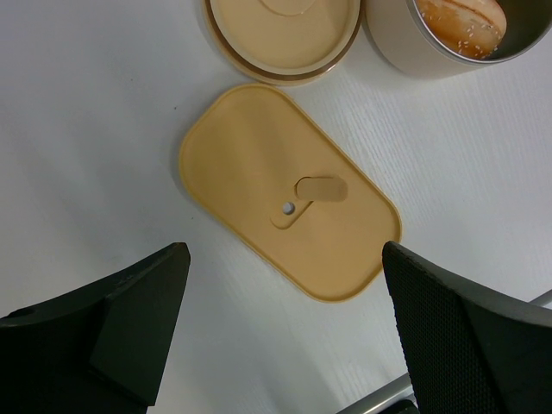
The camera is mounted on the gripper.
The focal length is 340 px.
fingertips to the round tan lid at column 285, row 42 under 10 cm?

no

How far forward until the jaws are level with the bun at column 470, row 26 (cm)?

14.1

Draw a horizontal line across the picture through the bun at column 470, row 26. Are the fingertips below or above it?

below

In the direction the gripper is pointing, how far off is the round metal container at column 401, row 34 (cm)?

14.8

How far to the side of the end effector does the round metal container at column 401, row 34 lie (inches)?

right 3.0

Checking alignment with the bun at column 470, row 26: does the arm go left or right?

right

